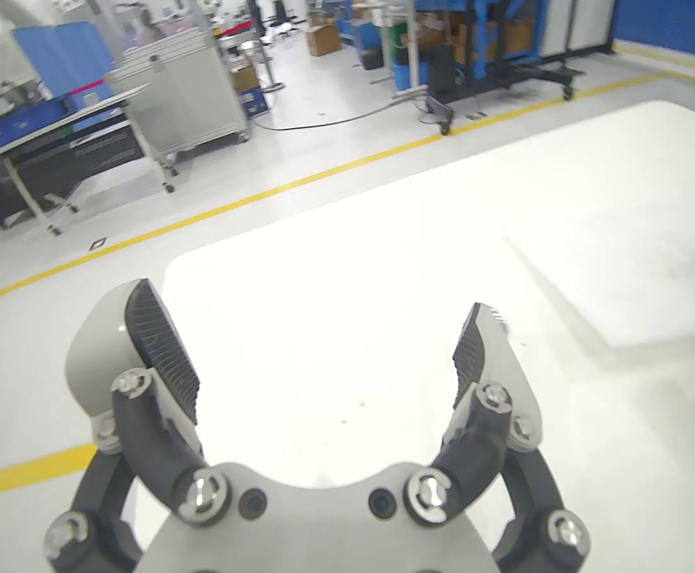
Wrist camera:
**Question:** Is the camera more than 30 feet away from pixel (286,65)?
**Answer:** No.

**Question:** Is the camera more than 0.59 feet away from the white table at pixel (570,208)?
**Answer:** Yes.

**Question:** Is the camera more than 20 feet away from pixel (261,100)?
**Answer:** No.

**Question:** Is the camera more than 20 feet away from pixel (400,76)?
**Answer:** No.

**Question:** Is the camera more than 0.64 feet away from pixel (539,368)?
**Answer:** Yes.

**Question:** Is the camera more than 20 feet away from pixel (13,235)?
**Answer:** No.

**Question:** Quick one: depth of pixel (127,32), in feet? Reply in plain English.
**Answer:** Approximately 7.7 feet.

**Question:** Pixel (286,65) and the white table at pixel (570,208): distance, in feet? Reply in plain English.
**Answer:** Roughly 19.4 feet.

